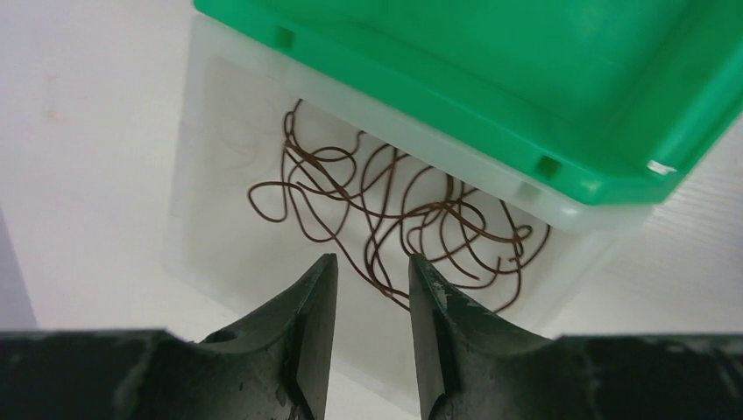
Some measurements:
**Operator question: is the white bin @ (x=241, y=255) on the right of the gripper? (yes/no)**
No.

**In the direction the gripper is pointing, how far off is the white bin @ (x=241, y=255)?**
In the gripper's forward direction, the gap from the tips to the white bin @ (x=241, y=255) measures 2.7 inches.

